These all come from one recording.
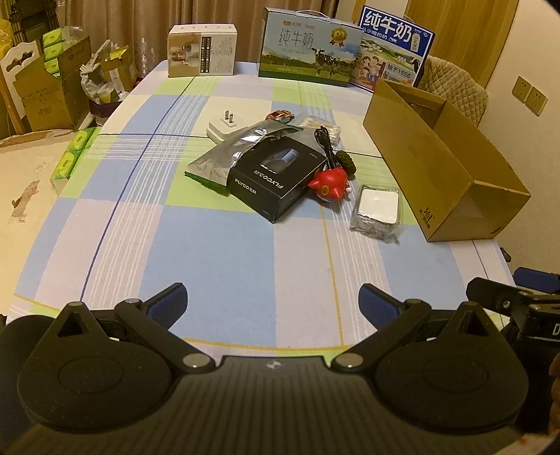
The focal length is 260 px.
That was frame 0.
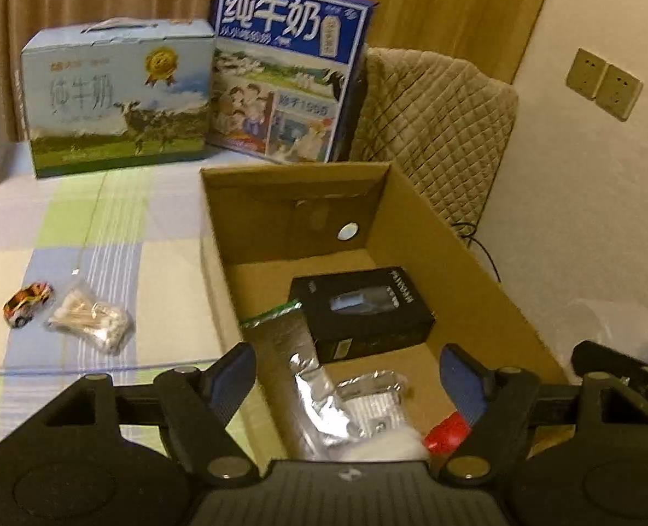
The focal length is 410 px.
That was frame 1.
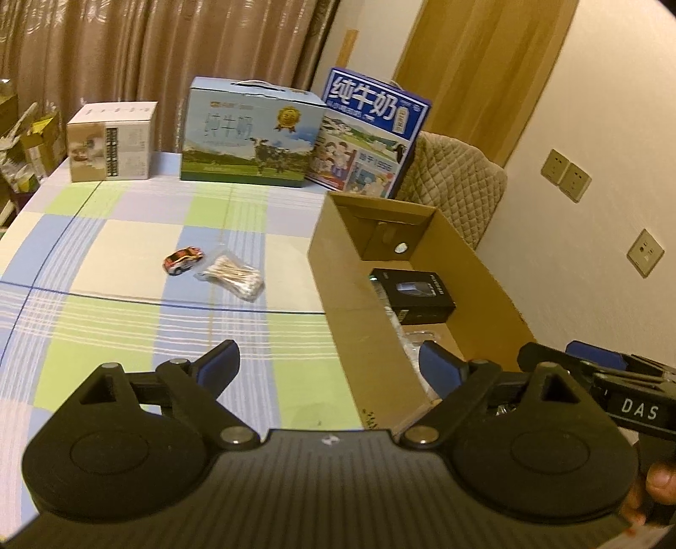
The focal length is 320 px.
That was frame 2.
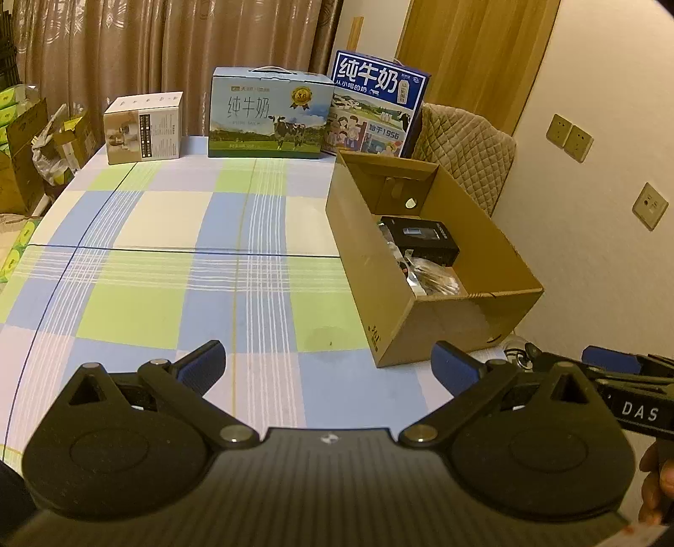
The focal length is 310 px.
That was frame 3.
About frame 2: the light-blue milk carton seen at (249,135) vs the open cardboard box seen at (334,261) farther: The light-blue milk carton.
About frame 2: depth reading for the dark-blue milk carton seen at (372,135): 63 centimetres.
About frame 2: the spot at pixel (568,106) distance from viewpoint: 64 centimetres.
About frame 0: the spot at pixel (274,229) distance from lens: 33 centimetres.
